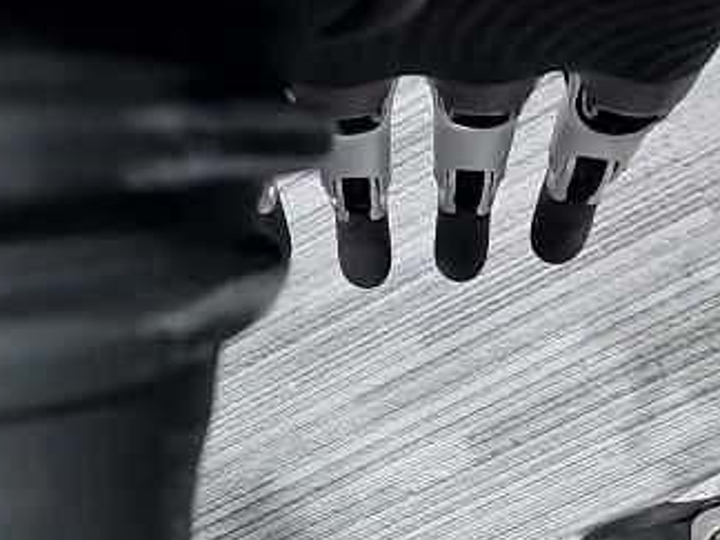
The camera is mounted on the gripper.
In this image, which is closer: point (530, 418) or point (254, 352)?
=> point (530, 418)
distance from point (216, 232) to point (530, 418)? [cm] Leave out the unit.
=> 53.2
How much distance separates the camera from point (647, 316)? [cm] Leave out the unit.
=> 53.7
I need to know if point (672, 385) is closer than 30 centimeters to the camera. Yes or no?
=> No
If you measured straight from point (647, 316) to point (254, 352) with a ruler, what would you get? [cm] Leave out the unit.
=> 35.9
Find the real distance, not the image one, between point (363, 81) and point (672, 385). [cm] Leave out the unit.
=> 50.5
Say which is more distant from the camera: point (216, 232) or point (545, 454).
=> point (545, 454)
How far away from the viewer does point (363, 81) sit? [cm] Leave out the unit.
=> 10.0
